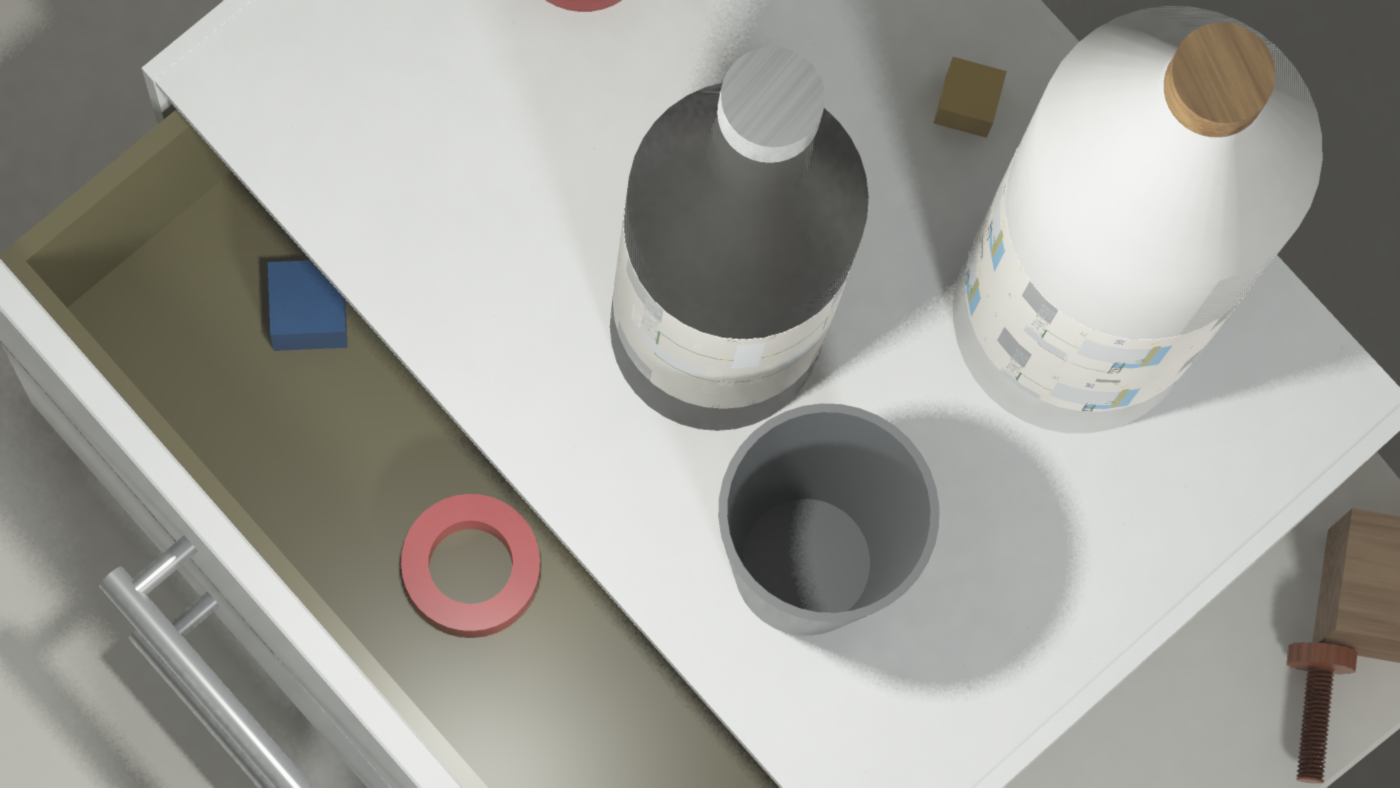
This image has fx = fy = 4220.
> please estimate depth for the cube at pixel x=304, y=308
5.3 ft.
> Distance of the surface at x=1306, y=749 from the lens?
5.7 ft.
> What distance is there between the cube at pixel x=304, y=308 and the cup at pixel x=826, y=517?
0.8 ft.
> distance camera the cup at pixel x=826, y=517
4.9 ft.
> Give me the range from the camera to the surface at x=258, y=434.
5.3 ft.
> depth of the surface at x=388, y=403
5.3 ft.
> What distance is the surface at x=219, y=282 from the camera at?
5.4 ft.
> Find the distance between the surface at x=191, y=235 and the camera.
5.4 ft.
